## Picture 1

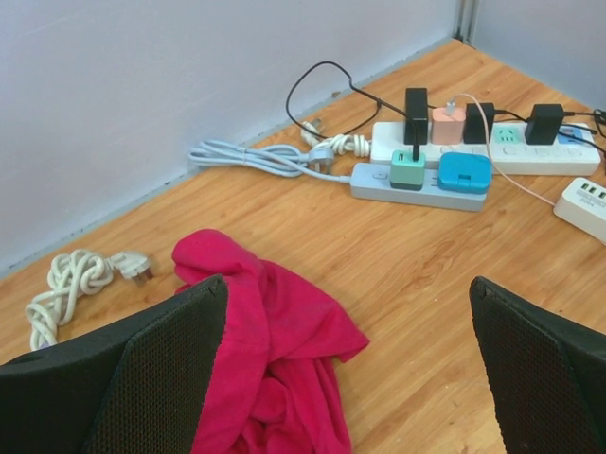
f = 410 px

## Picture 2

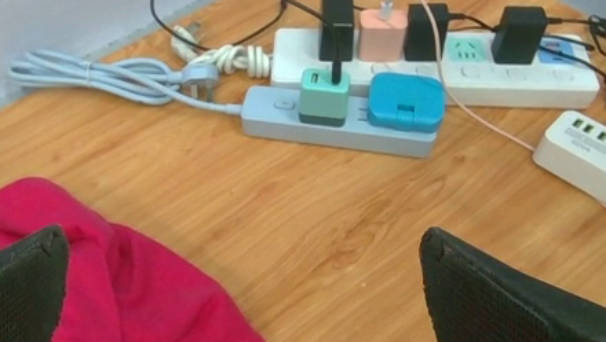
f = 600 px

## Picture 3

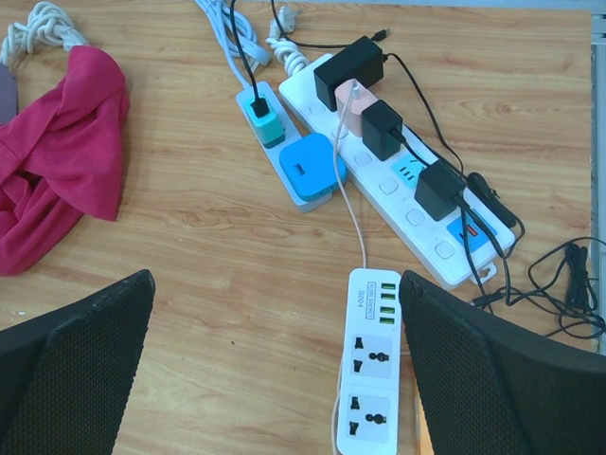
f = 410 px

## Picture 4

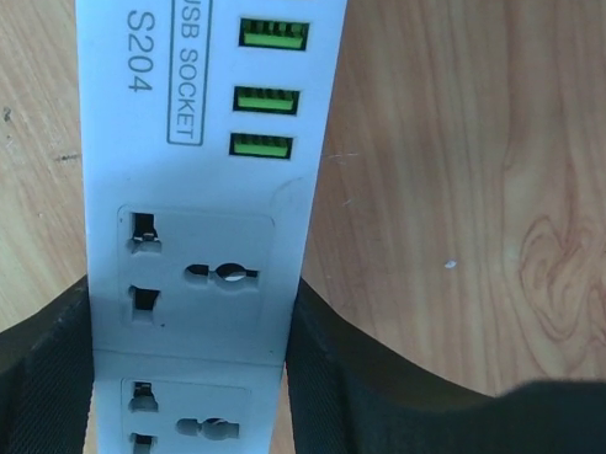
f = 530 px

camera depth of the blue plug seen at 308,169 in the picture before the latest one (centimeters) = 42.2
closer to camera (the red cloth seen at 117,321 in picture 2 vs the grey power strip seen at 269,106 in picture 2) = red cloth
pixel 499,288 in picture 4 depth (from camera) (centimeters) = 16.8
